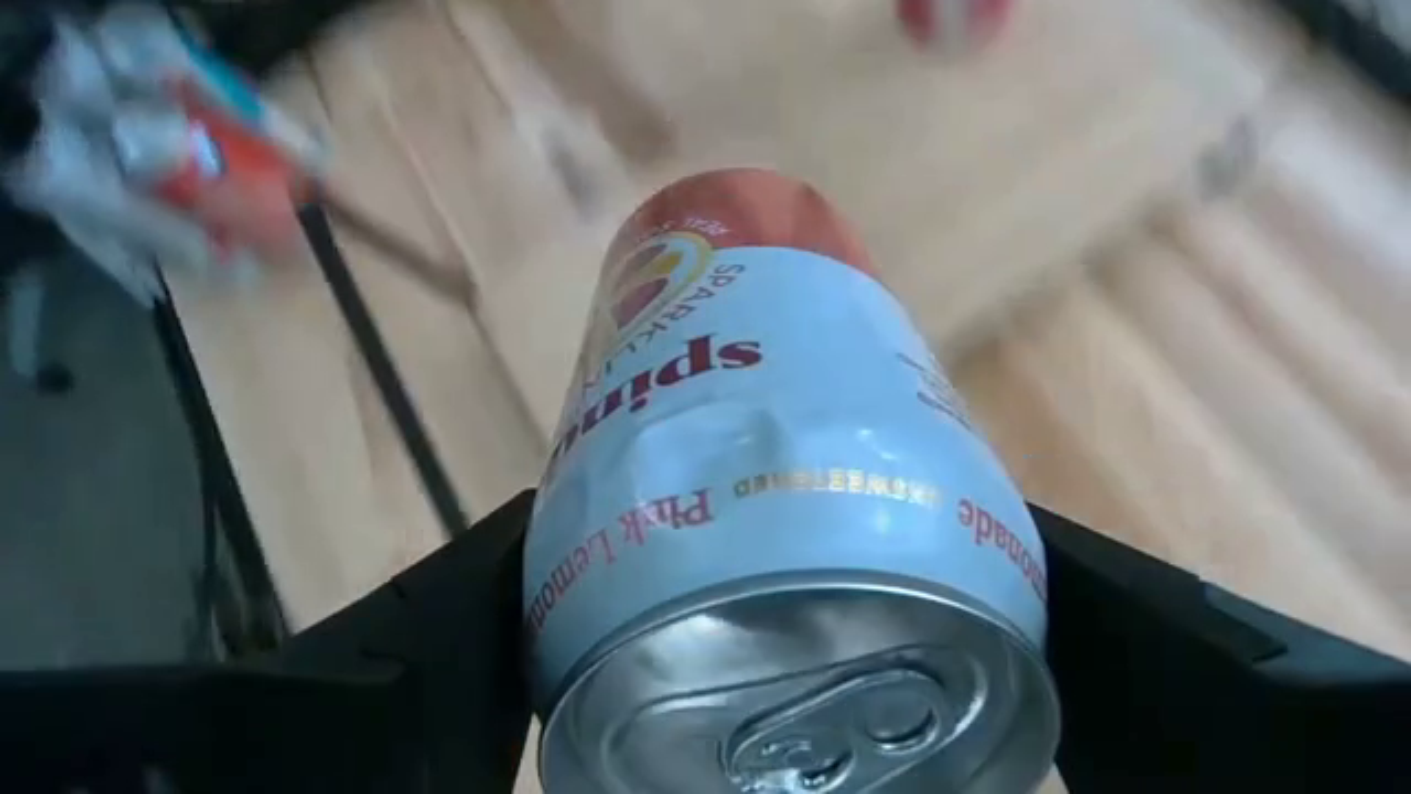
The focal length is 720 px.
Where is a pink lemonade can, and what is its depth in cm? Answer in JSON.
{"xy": [785, 508], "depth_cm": 6.9}
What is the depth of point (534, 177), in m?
0.512
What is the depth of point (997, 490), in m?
0.078
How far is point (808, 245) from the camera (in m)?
0.112
